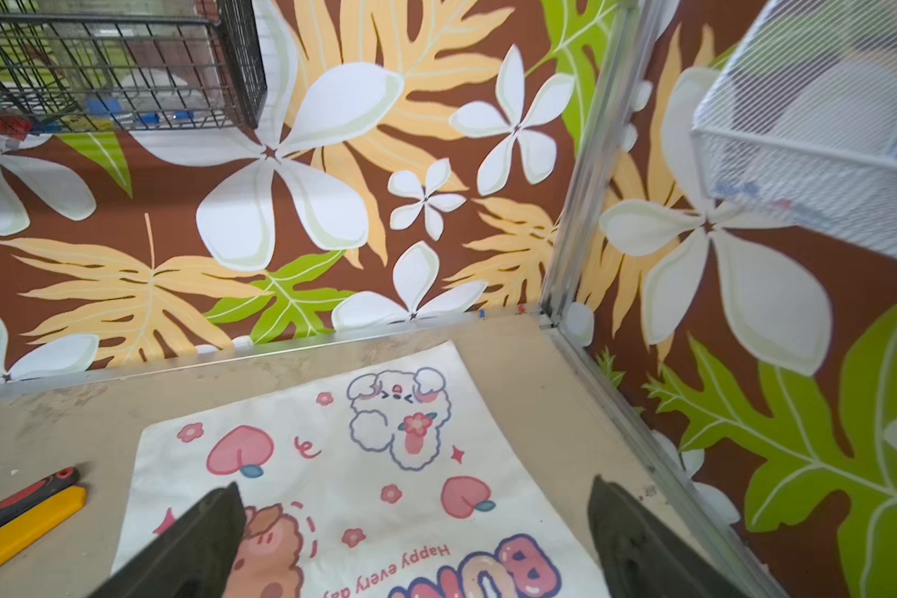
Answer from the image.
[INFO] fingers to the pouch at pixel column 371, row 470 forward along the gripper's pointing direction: 18 cm.
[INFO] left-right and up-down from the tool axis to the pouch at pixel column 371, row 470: 4 cm left / 20 cm down.
